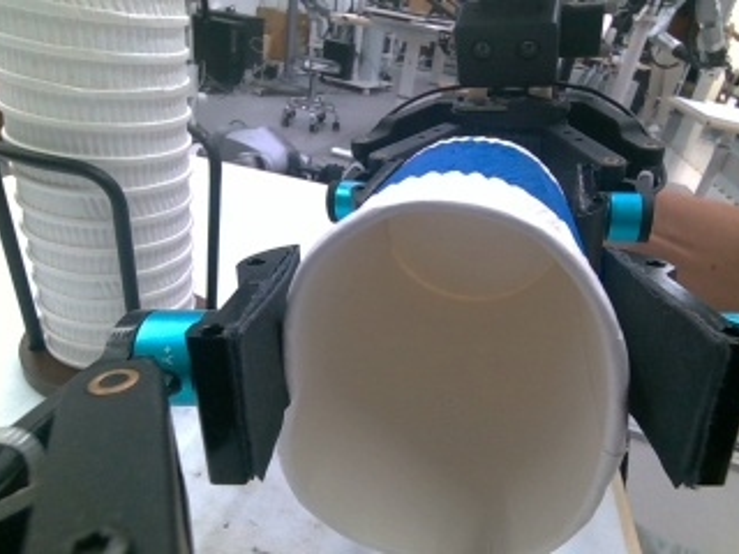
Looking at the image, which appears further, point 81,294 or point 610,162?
point 81,294

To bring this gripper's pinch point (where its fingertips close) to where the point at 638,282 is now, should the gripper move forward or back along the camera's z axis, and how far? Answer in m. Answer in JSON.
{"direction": "back", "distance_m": 0.029}

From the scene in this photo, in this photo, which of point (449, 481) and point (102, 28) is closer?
point (449, 481)

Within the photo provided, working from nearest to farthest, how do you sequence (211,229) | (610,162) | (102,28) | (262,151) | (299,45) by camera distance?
1. (610,162)
2. (102,28)
3. (211,229)
4. (262,151)
5. (299,45)

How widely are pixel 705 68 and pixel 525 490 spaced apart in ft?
9.400

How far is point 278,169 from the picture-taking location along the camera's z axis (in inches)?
74.02

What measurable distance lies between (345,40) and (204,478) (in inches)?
178.53

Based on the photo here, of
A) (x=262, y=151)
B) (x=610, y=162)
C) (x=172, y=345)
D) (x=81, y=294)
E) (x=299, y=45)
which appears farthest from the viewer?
(x=299, y=45)

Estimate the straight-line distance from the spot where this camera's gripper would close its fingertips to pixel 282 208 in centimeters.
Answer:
44.7

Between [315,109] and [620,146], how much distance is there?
11.332 feet

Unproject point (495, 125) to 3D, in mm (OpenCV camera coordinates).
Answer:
(51, -61, 199)

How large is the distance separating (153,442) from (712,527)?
1286 millimetres

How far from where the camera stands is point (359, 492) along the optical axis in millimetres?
97

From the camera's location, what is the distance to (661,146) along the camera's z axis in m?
0.169

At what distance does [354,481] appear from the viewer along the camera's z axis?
97 mm

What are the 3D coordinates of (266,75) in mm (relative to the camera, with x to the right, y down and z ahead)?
(-837, -1662, 4155)

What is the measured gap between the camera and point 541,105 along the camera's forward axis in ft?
0.643

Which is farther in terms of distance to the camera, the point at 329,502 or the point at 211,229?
the point at 211,229

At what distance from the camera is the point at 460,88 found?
0.714ft

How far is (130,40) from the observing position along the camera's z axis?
0.207 metres

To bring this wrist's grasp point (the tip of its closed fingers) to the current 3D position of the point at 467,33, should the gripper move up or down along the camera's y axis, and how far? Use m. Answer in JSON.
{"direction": "up", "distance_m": 0.103}

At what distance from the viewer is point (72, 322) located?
0.852 ft

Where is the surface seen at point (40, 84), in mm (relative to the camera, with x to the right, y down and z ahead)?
(-130, -76, 205)

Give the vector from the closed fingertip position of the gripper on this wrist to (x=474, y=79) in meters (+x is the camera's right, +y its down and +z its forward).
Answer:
(0.026, -0.090, 0.097)

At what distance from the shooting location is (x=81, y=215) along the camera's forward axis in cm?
23.1

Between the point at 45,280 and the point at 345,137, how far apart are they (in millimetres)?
3103

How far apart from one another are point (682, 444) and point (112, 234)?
9.40 inches
